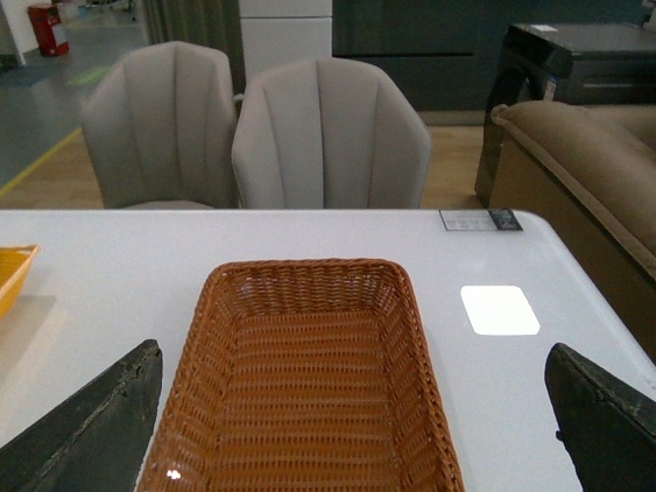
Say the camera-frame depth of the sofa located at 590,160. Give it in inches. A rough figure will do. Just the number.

46

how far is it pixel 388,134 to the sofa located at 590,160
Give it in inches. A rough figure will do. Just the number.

21

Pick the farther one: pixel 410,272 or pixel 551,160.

pixel 551,160

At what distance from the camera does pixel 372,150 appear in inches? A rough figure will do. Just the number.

44

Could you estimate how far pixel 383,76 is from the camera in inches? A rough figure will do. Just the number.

42

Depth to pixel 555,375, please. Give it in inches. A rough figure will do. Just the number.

4

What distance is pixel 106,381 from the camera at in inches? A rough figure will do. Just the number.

3

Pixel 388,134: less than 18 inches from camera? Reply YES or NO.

NO

